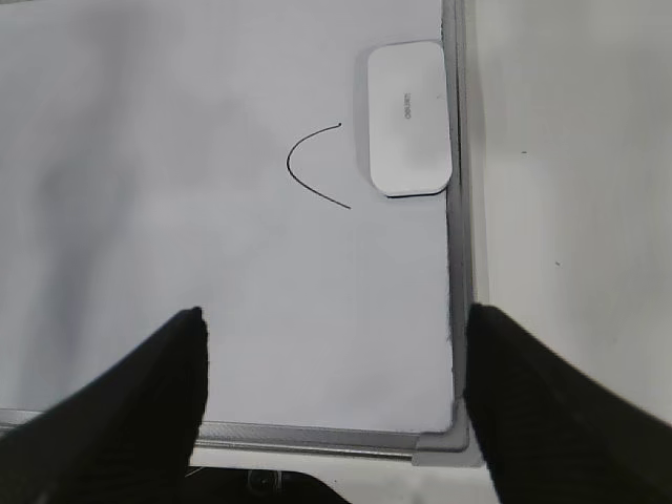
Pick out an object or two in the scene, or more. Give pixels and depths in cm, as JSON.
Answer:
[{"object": "eraser", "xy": [406, 119], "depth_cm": 40.6}]

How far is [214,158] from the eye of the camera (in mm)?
454

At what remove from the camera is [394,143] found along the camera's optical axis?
0.403 m

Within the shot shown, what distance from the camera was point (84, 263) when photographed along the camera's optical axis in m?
0.446

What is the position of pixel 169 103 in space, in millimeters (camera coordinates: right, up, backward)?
(-156, 120, -480)

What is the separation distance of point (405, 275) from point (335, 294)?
0.056 metres

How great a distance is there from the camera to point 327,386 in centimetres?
37.8

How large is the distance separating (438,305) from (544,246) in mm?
92

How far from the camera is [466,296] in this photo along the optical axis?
0.381 metres

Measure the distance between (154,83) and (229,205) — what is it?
0.498ft

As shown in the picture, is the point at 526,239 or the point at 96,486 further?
the point at 526,239

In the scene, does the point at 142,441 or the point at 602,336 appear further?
the point at 602,336

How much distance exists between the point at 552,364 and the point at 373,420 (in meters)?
0.298

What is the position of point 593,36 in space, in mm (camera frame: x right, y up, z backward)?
(211, 163, -431)

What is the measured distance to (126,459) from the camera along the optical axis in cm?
7.7

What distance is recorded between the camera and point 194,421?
0.107 m

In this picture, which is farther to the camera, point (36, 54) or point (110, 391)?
point (36, 54)

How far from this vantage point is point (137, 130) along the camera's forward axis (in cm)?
47.7
